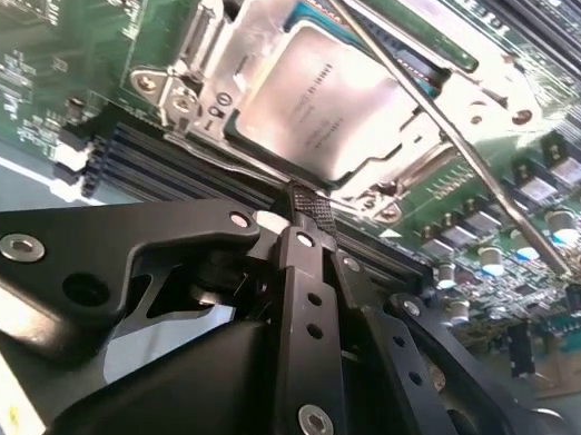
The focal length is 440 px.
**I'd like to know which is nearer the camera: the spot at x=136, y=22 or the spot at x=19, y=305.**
the spot at x=19, y=305

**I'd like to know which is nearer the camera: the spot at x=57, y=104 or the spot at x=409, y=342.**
the spot at x=409, y=342

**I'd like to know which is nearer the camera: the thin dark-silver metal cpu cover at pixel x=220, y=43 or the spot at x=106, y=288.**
the spot at x=106, y=288

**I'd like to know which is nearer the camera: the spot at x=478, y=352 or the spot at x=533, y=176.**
the spot at x=533, y=176

